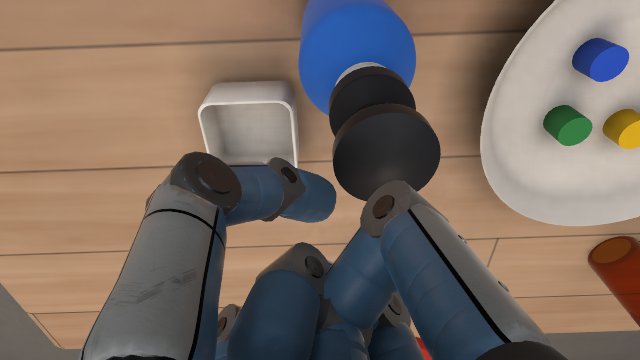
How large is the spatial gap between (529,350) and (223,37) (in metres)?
0.300

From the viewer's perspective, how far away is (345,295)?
0.075 meters

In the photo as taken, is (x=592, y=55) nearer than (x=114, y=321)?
No

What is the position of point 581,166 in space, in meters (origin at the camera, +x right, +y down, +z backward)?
(0.263, -0.014, -0.356)

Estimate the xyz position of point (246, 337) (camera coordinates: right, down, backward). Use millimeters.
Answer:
(-13, 28, -62)

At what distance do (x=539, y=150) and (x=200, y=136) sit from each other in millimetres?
329

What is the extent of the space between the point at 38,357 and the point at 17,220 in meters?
2.246

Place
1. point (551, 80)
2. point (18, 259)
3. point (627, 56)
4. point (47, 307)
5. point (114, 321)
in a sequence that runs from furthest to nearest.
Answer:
point (47, 307)
point (18, 259)
point (551, 80)
point (627, 56)
point (114, 321)

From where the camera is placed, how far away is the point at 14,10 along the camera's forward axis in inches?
10.83

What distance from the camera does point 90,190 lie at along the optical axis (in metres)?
0.378

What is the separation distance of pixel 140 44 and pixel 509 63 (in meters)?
0.292

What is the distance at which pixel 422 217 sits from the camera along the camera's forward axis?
6.9 centimetres

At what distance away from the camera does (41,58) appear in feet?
0.973

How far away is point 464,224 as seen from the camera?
1.364ft

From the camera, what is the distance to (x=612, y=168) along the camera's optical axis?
1.169 feet

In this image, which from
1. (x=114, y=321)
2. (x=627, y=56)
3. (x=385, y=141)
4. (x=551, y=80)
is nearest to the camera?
(x=114, y=321)

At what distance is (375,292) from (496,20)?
291 mm

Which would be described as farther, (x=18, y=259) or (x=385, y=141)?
(x=18, y=259)

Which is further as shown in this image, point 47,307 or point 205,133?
point 47,307

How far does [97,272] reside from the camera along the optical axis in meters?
0.454

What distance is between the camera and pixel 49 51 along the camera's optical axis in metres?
0.293

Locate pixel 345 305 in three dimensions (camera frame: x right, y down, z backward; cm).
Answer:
(0.5, 2.6, -7.4)

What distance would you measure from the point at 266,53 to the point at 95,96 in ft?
0.525
